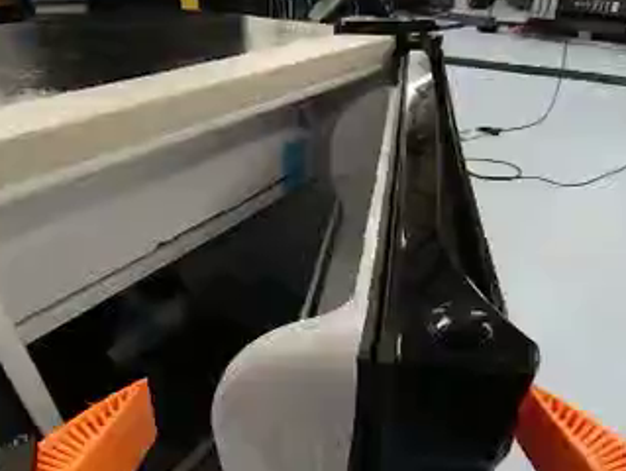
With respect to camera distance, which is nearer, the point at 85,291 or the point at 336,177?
the point at 85,291

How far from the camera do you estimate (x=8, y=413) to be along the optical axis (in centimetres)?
26.1

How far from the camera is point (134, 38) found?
17.69 inches

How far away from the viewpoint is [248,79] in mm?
335

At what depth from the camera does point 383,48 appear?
0.471 meters

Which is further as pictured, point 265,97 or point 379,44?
point 379,44

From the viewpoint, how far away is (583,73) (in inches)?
159.91

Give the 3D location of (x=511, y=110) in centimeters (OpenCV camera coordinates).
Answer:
(132.7, -82.0, 317.2)

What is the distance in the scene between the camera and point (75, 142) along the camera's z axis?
251 millimetres

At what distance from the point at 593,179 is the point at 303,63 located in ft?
7.467

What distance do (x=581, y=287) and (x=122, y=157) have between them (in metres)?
1.549

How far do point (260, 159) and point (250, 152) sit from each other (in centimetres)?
2.2

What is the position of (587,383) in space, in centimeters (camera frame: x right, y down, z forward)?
(68.6, 37.0, 109.8)

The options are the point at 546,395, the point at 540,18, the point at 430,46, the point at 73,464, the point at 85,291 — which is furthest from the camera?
the point at 540,18

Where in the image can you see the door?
(426, 369)

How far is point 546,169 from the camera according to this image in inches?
91.36

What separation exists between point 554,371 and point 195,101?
45.67 inches

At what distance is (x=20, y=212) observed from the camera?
0.871 ft
